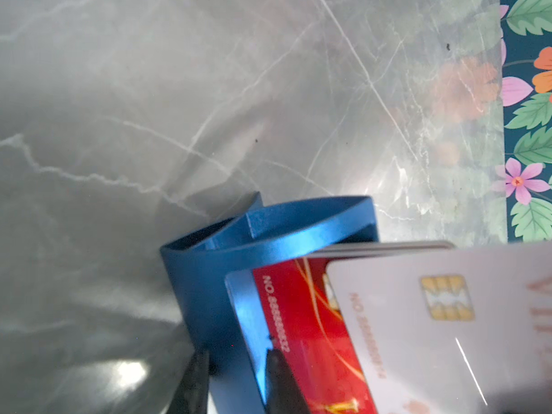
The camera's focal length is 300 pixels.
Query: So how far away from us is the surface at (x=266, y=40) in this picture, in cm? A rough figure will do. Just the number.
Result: 12
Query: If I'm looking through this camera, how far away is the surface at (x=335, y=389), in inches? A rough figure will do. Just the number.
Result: 4
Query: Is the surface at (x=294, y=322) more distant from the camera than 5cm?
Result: Yes
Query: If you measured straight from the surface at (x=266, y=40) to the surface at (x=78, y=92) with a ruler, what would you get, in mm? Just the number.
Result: 73
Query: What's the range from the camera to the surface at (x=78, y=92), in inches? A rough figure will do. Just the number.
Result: 3
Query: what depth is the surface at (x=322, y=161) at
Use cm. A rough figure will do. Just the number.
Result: 14
